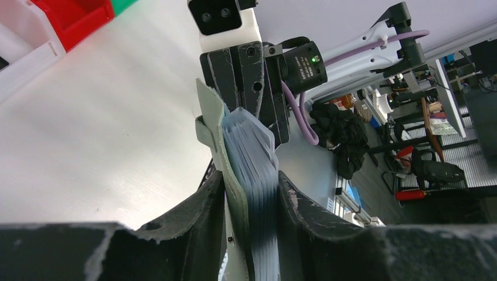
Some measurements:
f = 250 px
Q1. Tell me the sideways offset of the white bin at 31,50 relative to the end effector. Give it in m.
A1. 0.327 metres to the left

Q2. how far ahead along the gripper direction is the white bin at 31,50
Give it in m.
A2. 0.267 metres

